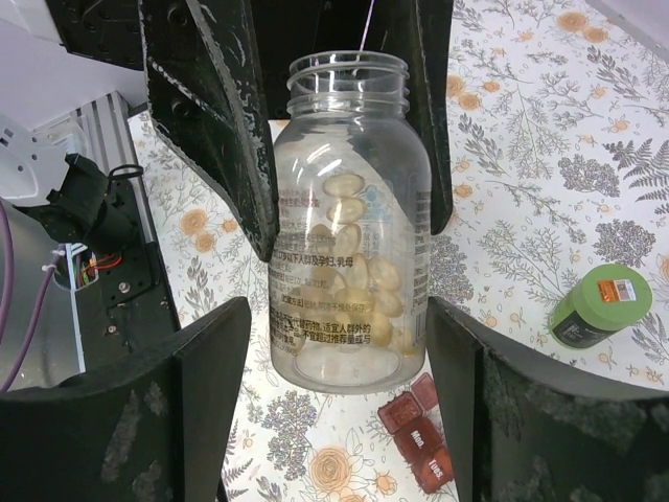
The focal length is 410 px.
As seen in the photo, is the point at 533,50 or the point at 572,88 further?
the point at 533,50

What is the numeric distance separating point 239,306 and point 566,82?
58.4 centimetres

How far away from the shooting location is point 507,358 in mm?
87

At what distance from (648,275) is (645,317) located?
47 millimetres

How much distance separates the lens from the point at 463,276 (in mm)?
459

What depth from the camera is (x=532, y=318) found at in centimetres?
42.6

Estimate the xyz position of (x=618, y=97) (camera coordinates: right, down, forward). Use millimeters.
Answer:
(357, -201, 517)

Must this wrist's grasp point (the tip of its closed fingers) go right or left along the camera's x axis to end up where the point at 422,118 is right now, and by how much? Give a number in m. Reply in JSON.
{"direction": "right", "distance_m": 0.029}

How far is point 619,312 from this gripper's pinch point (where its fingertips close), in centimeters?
27.5

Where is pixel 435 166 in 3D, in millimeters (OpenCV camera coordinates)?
(31, -28, 130)

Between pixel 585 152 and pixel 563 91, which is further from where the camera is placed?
pixel 563 91

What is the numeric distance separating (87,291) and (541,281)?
567 mm

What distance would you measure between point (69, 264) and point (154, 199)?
5.84 inches

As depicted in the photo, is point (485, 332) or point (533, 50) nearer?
point (485, 332)

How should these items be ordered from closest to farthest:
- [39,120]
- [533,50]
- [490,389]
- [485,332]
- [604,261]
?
[490,389]
[485,332]
[604,261]
[533,50]
[39,120]

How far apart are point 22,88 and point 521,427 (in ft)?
2.788

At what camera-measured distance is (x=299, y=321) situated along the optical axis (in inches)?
4.48

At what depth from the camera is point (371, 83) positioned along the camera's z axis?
0.362 ft

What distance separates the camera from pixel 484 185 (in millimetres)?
501

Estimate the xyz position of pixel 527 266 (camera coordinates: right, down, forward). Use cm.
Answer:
(20.8, 1.2, 45.0)

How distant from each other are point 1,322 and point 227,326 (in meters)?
0.606

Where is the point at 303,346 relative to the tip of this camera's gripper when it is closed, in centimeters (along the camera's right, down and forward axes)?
(-0.8, 0.6, -3.5)

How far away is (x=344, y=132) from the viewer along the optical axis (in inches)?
4.32

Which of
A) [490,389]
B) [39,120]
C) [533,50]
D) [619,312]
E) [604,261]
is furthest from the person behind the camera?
[39,120]

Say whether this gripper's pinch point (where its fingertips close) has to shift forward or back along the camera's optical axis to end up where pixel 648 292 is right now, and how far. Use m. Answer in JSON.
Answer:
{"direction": "forward", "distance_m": 0.166}

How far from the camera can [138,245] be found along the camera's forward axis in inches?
21.80

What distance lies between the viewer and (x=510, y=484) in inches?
2.98
